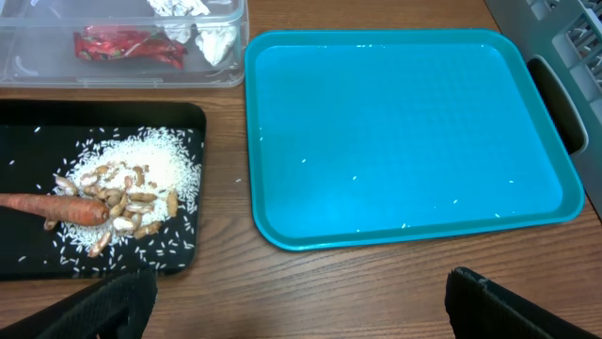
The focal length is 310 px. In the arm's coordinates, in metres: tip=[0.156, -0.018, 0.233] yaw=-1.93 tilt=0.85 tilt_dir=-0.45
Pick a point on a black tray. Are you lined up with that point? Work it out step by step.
Black tray: at (66, 119)
Spot straight below the gripper: (274, 290)
Error right in the picture ≈ -0.248 m
Error up in the picture ≈ 0.179 m
Picture right, in the arm's axes = (cos(yaw), sin(yaw)) = (cos(-1.93), sin(-1.93)) = (-0.352, -0.936)
Picture up, in the arm's axes = (-sin(yaw), cos(yaw)) = (0.936, -0.352)
Move = error right × picture right + error up × picture up = -0.248 × (-0.352, -0.936) + 0.179 × (0.936, -0.352) = (0.255, 0.169) m
Target = tip + move = (0.156, -0.018) + (0.255, 0.169) = (0.411, 0.151) m
Distance to move = √(0.255² + 0.169²) = 0.306 m
Lined up (within 0.02 m)? 0.306 ≥ 0.02, so no
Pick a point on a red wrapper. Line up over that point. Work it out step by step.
Red wrapper: at (107, 42)
Spot straight below the gripper: (274, 290)
Error right in the picture ≈ -0.194 m
Error up in the picture ≈ 0.246 m
Picture right, in the arm's axes = (cos(yaw), sin(yaw)) = (cos(-1.93), sin(-1.93)) = (-0.352, -0.936)
Picture up, in the arm's axes = (-sin(yaw), cos(yaw)) = (0.936, -0.352)
Move = error right × picture right + error up × picture up = -0.194 × (-0.352, -0.936) + 0.246 × (0.936, -0.352) = (0.299, 0.095) m
Target = tip + move = (0.156, -0.018) + (0.299, 0.095) = (0.455, 0.077) m
Distance to move = √(0.299² + 0.095²) = 0.314 m
Lined up to begin with (within 0.02 m)? 0.314 ≥ 0.02, so no
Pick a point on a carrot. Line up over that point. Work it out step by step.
Carrot: at (80, 211)
Spot straight below the gripper: (274, 290)
Error right in the picture ≈ -0.194 m
Error up in the picture ≈ 0.068 m
Picture right, in the arm's axes = (cos(yaw), sin(yaw)) = (cos(-1.93), sin(-1.93)) = (-0.352, -0.936)
Picture up, in the arm's axes = (-sin(yaw), cos(yaw)) = (0.936, -0.352)
Move = error right × picture right + error up × picture up = -0.194 × (-0.352, -0.936) + 0.068 × (0.936, -0.352) = (0.132, 0.158) m
Target = tip + move = (0.156, -0.018) + (0.132, 0.158) = (0.288, 0.140) m
Distance to move = √(0.132² + 0.158²) = 0.206 m
Lined up to begin with (within 0.02 m)? 0.206 ≥ 0.02, so no
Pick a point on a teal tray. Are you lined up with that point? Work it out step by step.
Teal tray: at (406, 150)
Spot straight below the gripper: (274, 290)
Error right in the picture ≈ 0.162 m
Error up in the picture ≈ 0.169 m
Picture right, in the arm's axes = (cos(yaw), sin(yaw)) = (cos(-1.93), sin(-1.93)) = (-0.352, -0.936)
Picture up, in the arm's axes = (-sin(yaw), cos(yaw)) = (0.936, -0.352)
Move = error right × picture right + error up × picture up = 0.162 × (-0.352, -0.936) + 0.169 × (0.936, -0.352) = (0.101, -0.211) m
Target = tip + move = (0.156, -0.018) + (0.101, -0.211) = (0.257, -0.229) m
Distance to move = √(0.101² + (-0.211)²) = 0.234 m
Lined up (within 0.02 m)? 0.234 ≥ 0.02, so no
